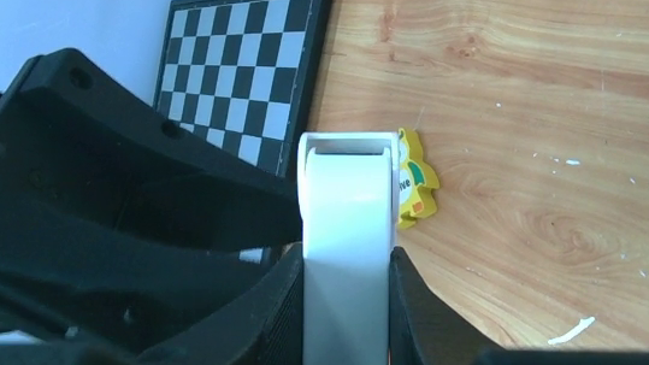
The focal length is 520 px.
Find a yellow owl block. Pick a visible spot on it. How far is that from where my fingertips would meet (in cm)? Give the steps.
Where the fingertips would meet: at (350, 257), depth ≈ 14.9 cm
Yellow owl block: at (419, 180), depth ≈ 39.1 cm
Forward = object depth - fingertip depth = 39.1 - 14.9 = 24.2 cm
Right of the fingertips ≈ 4.2 cm
Down from the fingertips ≈ -2.6 cm
Total distance = √(forward² + right² + down²) = √(24.2² + 4.2² + (-2.6)²) = 24.7 cm
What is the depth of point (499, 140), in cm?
37.0
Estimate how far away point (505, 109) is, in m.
0.368
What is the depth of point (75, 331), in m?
0.155
